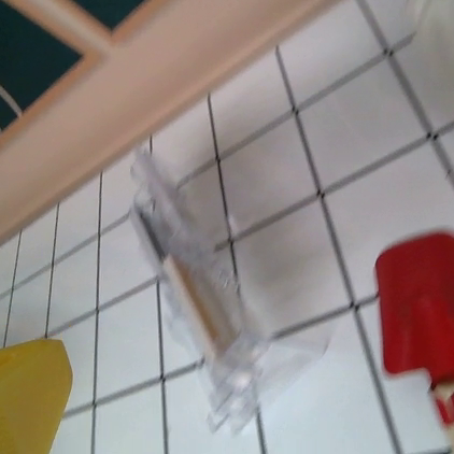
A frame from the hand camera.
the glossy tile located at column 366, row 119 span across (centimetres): 9
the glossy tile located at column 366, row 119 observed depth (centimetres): 36
